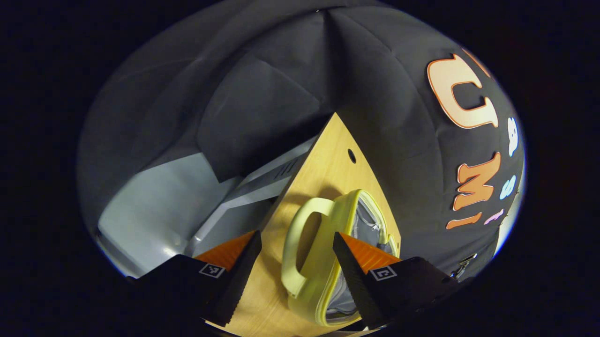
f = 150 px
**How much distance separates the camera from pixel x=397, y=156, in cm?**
51.7 cm

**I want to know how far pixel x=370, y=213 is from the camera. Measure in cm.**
30.0 cm

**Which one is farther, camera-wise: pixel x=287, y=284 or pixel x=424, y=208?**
pixel x=424, y=208

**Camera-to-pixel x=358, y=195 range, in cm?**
20.6 cm

